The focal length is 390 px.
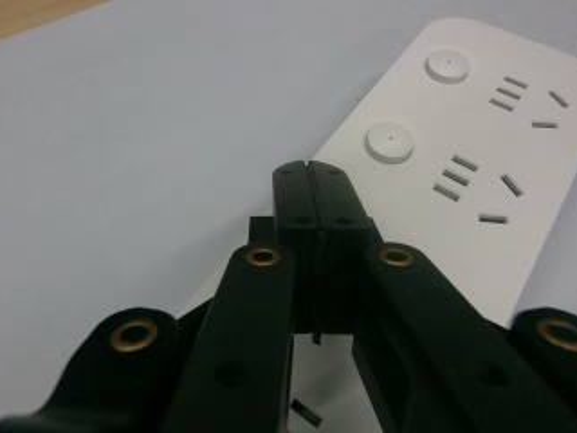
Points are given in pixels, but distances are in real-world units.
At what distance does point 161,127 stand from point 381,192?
105 millimetres

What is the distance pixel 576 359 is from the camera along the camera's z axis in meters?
0.056

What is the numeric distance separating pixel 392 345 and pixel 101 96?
0.567 feet

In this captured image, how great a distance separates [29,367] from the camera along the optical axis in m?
0.123

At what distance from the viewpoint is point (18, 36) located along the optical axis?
20.0 centimetres

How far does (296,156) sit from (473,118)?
0.067 meters

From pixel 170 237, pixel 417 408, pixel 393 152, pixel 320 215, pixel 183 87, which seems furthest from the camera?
pixel 183 87

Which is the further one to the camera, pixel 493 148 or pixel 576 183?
pixel 576 183

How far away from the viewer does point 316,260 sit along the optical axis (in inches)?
3.22

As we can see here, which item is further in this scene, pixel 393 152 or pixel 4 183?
pixel 4 183

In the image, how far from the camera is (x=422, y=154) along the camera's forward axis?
0.121 m

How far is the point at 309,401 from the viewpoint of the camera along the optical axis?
8.8 cm

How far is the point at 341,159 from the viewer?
0.397ft

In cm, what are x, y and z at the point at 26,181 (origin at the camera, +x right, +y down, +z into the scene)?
(-10.8, -1.4, 15.7)

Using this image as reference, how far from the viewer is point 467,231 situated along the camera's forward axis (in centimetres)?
10.8

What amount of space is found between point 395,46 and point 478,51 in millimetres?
61

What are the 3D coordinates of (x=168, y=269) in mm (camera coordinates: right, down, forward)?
(-43, 19, 138)
